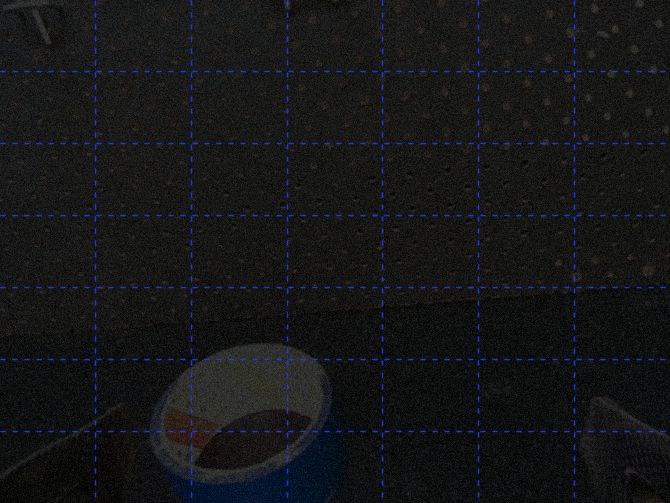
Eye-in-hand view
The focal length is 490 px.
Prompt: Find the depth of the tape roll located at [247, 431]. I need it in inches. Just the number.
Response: 11.4

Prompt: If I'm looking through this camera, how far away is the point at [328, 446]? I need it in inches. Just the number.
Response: 9.2

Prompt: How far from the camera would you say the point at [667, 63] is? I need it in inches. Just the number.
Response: 11.4

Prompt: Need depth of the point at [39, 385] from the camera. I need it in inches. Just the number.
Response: 14.2

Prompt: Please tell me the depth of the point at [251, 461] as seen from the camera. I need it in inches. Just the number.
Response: 10.7

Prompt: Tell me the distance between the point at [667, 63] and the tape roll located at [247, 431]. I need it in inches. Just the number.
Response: 13.3

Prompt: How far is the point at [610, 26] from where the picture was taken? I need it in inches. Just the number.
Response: 11.2

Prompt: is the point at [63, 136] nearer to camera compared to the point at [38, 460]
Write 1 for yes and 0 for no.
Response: 0

